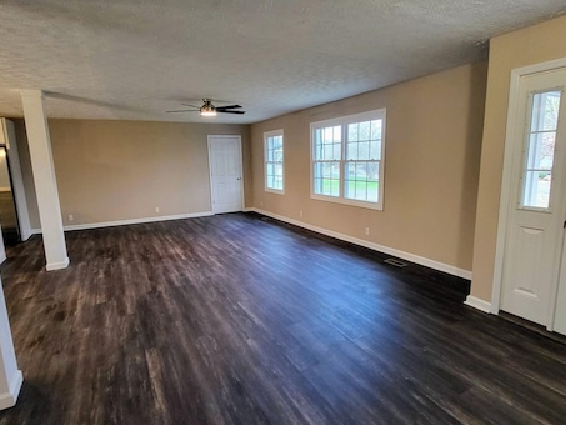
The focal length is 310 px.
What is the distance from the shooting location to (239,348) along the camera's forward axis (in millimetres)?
2461

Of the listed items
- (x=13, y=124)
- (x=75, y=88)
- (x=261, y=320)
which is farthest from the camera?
(x=13, y=124)

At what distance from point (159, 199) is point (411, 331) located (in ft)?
21.0

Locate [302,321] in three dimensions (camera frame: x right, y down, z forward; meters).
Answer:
(0.17, 0.98, 2.84)

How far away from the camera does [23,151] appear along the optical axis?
20.1ft

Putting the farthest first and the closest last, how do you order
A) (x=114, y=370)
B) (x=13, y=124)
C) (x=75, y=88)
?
1. (x=13, y=124)
2. (x=75, y=88)
3. (x=114, y=370)

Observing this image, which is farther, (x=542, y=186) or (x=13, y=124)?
(x=13, y=124)

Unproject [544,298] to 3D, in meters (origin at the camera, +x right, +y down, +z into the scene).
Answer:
(2.14, 0.70, 2.67)

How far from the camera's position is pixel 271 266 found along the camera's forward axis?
4.23 metres

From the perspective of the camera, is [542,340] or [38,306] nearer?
[542,340]

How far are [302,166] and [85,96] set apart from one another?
3.85 meters

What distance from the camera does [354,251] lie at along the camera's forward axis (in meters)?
4.82

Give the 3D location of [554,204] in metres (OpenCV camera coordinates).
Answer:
(2.12, -0.07, 2.53)

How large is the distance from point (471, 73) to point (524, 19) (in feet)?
3.51

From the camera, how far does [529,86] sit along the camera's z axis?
257 cm

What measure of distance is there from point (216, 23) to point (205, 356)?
2444 millimetres

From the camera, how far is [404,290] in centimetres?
344

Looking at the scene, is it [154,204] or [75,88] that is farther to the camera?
[154,204]

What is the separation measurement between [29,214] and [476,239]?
7.75 metres

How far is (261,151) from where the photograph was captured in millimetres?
7852

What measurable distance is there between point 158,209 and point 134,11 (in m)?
5.98

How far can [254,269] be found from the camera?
4.15 meters

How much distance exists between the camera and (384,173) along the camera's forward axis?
461 centimetres
